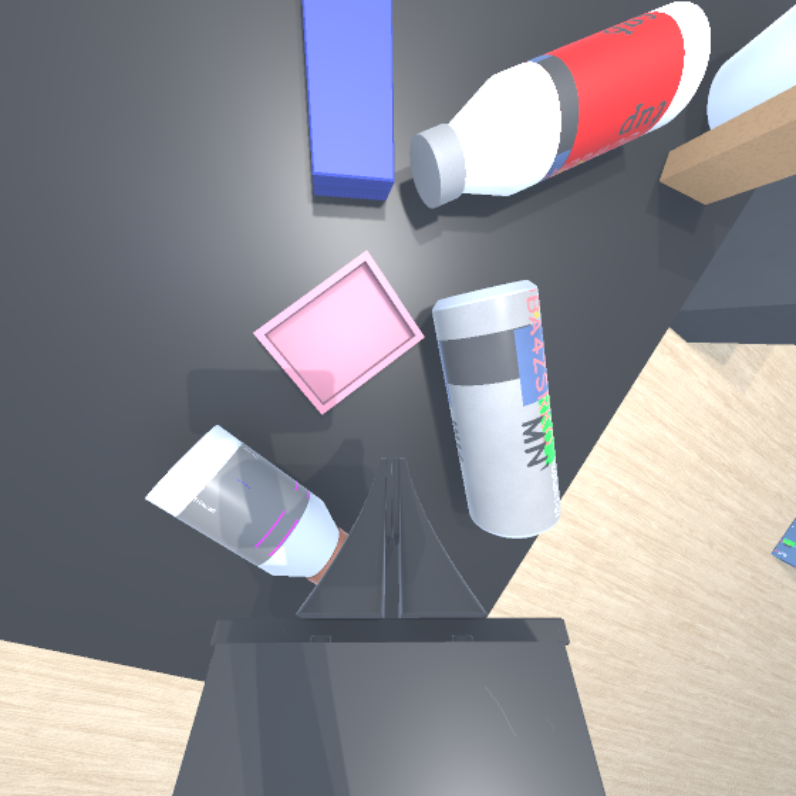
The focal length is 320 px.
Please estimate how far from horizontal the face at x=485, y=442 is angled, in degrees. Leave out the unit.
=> 47
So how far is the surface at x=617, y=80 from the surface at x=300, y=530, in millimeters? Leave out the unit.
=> 248
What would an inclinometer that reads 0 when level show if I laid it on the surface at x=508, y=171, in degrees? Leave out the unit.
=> 57
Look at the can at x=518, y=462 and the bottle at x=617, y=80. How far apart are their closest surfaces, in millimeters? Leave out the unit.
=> 43
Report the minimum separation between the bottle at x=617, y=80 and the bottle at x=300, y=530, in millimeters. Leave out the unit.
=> 152
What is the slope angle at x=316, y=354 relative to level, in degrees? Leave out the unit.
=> 0
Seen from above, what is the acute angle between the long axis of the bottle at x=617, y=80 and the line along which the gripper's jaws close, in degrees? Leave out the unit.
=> 26
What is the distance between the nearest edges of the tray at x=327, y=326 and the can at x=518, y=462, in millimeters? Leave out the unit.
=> 7
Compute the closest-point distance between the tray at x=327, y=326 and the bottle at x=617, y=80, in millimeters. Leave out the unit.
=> 38
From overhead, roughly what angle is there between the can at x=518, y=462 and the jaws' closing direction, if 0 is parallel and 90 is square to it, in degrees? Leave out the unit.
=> 77
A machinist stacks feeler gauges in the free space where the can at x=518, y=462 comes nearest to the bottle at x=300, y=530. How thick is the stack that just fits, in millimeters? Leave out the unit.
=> 69
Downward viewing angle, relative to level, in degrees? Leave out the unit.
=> 73
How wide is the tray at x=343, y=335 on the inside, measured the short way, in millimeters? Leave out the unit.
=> 47
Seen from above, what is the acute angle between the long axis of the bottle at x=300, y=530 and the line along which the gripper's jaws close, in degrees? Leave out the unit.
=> 44
